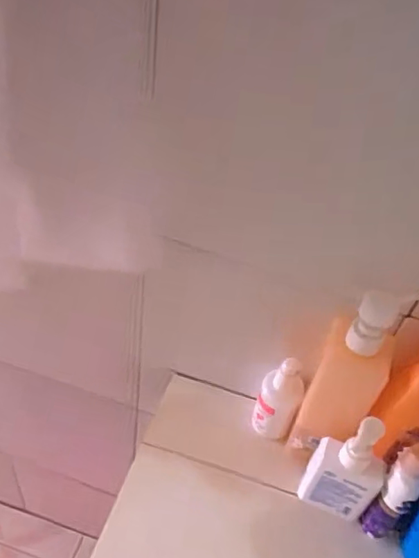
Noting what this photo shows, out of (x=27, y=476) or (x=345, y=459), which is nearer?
(x=345, y=459)

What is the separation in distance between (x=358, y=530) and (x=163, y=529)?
7.69 inches

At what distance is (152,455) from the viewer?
22.98 inches

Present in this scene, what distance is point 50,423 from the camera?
2.815 ft

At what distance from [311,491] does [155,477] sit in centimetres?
16.2

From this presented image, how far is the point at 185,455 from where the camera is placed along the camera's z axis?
58.6cm

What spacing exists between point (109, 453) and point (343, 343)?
0.563m

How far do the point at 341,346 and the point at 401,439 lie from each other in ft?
0.347

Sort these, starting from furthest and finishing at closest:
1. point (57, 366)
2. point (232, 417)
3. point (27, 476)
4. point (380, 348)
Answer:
point (27, 476) > point (57, 366) > point (232, 417) > point (380, 348)

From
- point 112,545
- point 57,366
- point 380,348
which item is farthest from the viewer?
point 57,366

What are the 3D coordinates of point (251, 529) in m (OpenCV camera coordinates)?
(0.041, 0.250, 0.533)

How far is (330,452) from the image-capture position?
50.1 centimetres

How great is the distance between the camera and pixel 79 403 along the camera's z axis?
2.611 feet

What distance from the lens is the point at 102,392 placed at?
2.473 ft

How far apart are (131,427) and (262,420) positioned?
0.919ft

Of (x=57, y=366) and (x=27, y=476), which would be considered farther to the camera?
(x=27, y=476)

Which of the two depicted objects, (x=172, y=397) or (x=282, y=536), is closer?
(x=282, y=536)

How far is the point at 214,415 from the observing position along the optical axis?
0.623 m

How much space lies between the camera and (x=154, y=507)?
1.785 ft

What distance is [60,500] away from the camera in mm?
976

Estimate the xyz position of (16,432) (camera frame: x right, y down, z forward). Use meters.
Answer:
(-0.321, 0.257, 0.899)

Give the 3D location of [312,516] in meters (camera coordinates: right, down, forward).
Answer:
(0.104, 0.240, 0.539)

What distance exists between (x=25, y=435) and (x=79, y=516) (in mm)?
208
